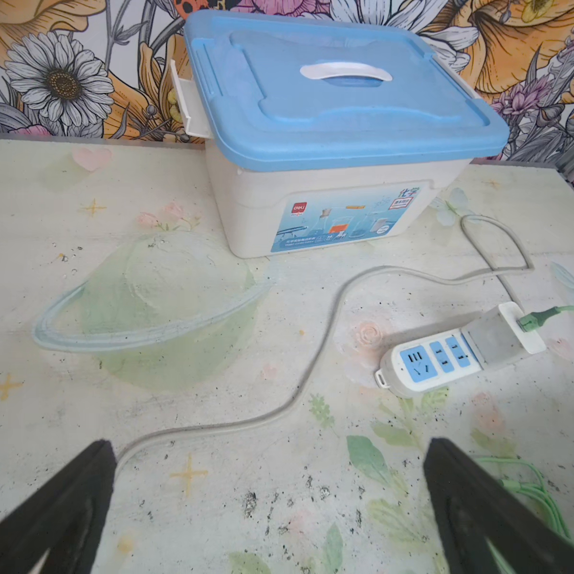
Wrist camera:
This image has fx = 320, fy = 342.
[request] Please estimate how far the white charger block at (x=505, y=332) lies ahead of the gripper tips along its pointing axis. [inches]
[reply] 8.7
[request] State the lateral offset of the white charger block at (x=505, y=332) with respect to the gripper tips. [inches]
[reply] right: 9.8
